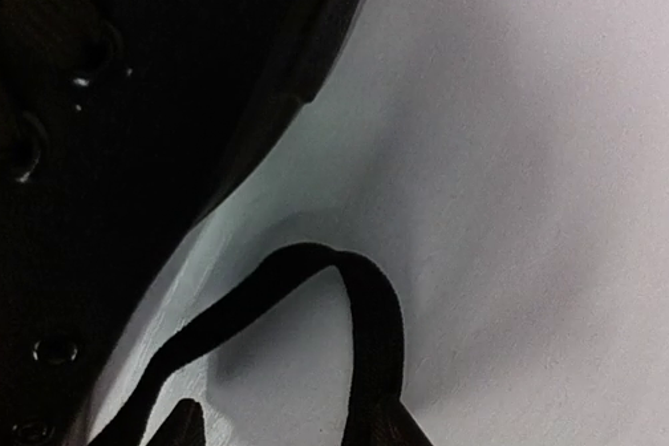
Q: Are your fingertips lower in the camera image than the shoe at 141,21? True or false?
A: True.
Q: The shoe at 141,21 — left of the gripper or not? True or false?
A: True.
